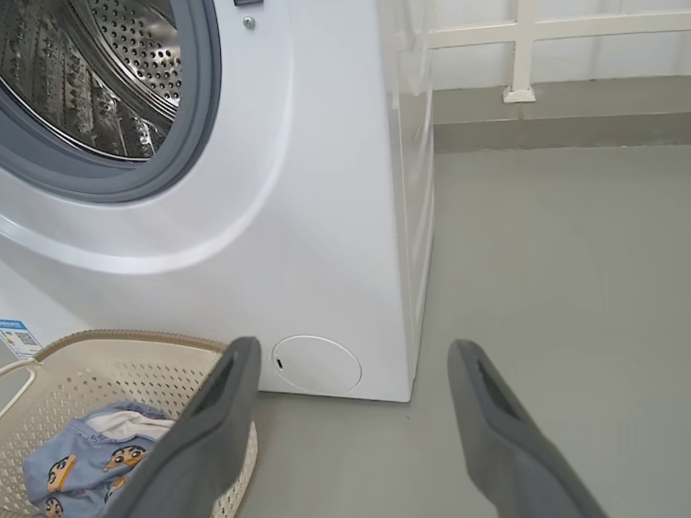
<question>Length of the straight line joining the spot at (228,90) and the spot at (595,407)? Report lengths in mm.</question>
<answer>~486 millimeters.</answer>
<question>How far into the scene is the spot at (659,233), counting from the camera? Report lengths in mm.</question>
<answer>~728 millimeters.</answer>
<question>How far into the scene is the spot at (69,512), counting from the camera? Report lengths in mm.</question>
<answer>~435 millimeters.</answer>
